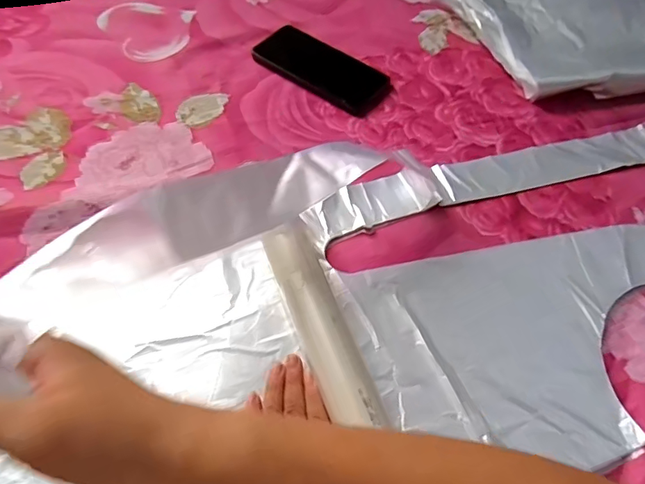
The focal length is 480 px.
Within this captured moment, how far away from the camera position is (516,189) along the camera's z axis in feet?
1.631

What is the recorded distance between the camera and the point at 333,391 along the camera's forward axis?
1.124 feet

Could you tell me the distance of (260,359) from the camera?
38.1 cm

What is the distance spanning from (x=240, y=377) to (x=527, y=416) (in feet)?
0.738

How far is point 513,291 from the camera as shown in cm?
43.3

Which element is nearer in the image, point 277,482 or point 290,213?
point 277,482

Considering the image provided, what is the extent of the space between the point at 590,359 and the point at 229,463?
1.065 ft

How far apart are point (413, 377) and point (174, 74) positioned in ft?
1.410

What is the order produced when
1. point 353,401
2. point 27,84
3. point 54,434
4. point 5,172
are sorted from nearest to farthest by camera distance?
point 54,434, point 353,401, point 5,172, point 27,84

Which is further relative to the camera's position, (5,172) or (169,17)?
(169,17)

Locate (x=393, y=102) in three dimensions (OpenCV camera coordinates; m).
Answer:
(0.083, -0.164, 0.562)

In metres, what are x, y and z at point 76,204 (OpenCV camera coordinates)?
(-0.228, -0.035, 0.442)

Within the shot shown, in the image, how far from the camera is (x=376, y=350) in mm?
389

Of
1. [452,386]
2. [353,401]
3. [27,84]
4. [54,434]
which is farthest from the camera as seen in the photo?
[27,84]

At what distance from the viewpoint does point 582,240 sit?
18.30 inches

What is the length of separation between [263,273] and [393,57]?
1.155 feet

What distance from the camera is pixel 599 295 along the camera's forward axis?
430 mm

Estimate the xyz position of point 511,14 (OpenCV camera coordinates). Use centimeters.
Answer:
(26.0, -31.3, 65.5)

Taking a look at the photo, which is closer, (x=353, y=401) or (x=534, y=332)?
(x=353, y=401)

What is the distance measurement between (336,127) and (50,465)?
1.400 ft

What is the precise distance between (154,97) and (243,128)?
0.112 meters

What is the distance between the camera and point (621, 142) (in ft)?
1.769

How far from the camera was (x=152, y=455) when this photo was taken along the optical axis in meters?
0.198
